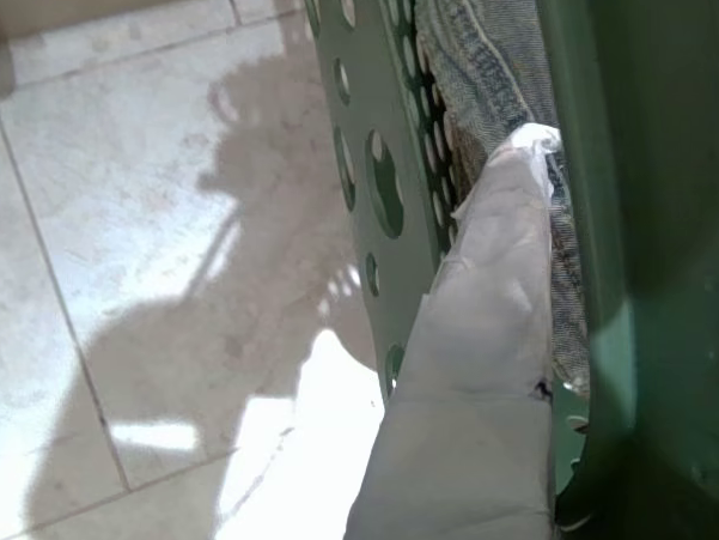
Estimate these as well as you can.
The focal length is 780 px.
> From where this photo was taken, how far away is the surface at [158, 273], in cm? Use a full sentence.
Judging by eye, the surface at [158, 273] is 71 cm from the camera.
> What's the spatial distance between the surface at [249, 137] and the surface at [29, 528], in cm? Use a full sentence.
A string stretched from the surface at [249, 137] to the surface at [29, 528] would measure 36 cm.
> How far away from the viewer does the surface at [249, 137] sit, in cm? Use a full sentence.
The surface at [249, 137] lies at roughly 71 cm from the camera.
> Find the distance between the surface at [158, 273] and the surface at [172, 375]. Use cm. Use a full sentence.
Between the surface at [158, 273] and the surface at [172, 375], the distance is 9 cm.
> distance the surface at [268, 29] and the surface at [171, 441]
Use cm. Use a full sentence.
Measured in 3D, the distance from the surface at [268, 29] to the surface at [171, 441] is 37 cm.
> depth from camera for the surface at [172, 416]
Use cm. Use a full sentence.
From the viewpoint of this photo, the surface at [172, 416] is 70 cm away.
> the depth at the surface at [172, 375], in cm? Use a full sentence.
The distance between the camera and the surface at [172, 375] comes out to 70 cm.
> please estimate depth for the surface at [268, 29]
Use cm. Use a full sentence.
The scene depth at the surface at [268, 29] is 71 cm.
